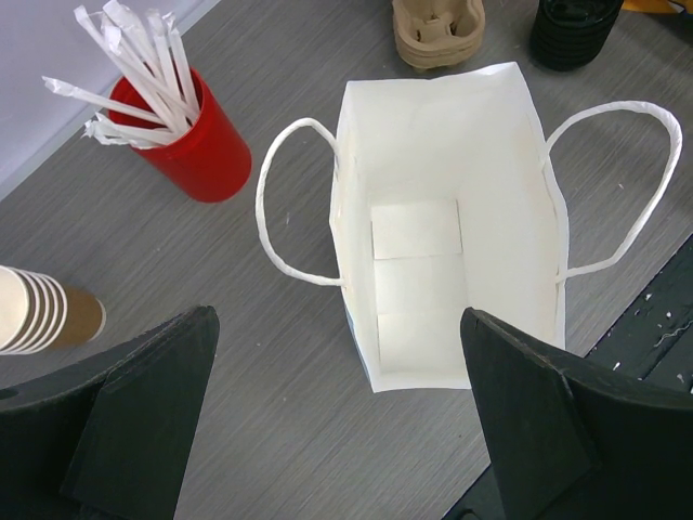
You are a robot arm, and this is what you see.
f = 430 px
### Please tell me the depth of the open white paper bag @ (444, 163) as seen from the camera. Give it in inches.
16.1 inches.

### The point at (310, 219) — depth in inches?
21.7 inches.

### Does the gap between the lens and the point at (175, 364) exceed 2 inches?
Yes.

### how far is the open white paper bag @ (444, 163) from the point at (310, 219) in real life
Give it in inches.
8.0 inches.

